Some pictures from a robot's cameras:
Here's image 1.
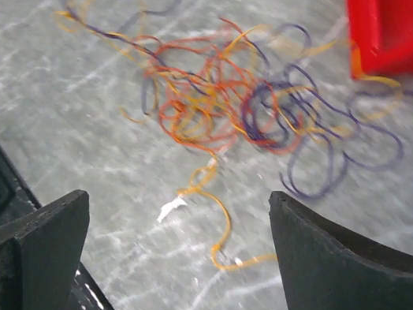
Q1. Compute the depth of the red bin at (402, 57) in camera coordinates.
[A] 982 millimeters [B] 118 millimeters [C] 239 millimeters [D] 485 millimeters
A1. [C] 239 millimeters

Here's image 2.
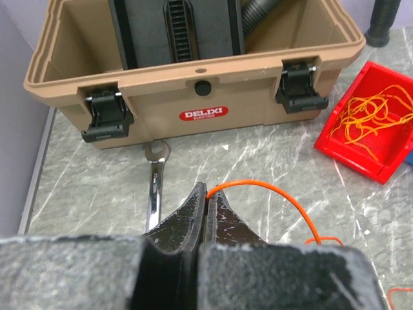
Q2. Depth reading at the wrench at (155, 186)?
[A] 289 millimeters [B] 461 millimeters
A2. [B] 461 millimeters

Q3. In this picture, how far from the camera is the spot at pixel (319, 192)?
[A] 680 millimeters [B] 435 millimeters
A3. [B] 435 millimeters

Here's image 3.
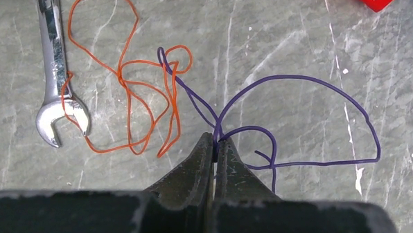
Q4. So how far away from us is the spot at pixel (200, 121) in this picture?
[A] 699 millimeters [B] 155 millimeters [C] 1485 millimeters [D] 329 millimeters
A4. [D] 329 millimeters

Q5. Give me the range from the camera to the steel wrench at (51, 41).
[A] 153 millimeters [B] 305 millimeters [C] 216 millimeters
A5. [B] 305 millimeters

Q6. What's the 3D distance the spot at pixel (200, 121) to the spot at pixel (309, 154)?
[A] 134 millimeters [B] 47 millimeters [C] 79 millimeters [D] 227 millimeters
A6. [A] 134 millimeters

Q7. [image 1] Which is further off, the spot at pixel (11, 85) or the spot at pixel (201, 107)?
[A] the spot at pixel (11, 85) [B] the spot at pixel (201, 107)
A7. [A] the spot at pixel (11, 85)

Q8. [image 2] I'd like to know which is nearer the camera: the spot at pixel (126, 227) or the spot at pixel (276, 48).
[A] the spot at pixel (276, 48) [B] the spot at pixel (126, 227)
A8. [B] the spot at pixel (126, 227)

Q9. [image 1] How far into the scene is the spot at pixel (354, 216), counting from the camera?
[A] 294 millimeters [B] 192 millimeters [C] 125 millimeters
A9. [A] 294 millimeters

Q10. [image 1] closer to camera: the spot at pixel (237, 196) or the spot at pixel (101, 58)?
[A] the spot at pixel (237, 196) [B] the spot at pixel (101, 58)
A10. [A] the spot at pixel (237, 196)

